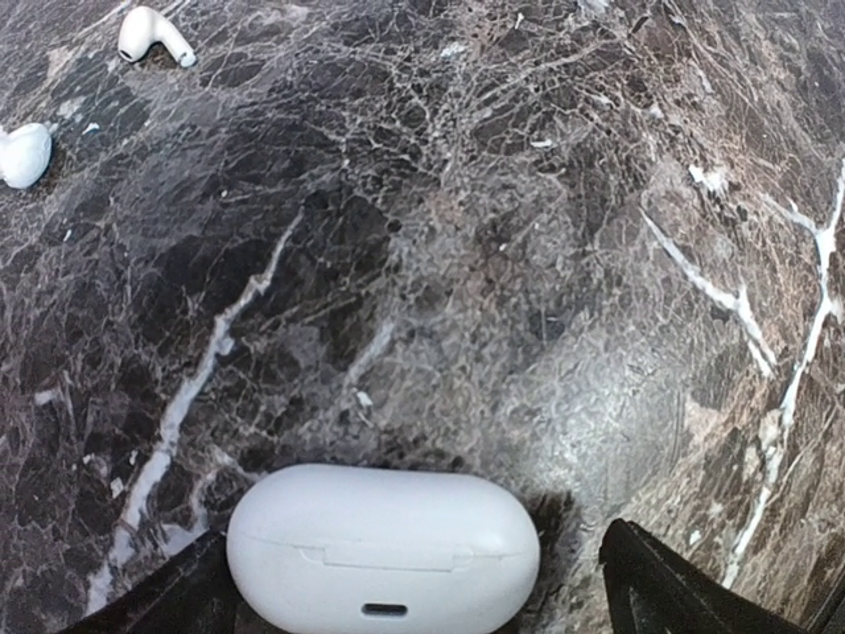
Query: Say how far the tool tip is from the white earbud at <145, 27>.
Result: 16.8 centimeters
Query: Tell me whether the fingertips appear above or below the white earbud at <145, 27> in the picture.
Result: below
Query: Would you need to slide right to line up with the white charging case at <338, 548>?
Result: no
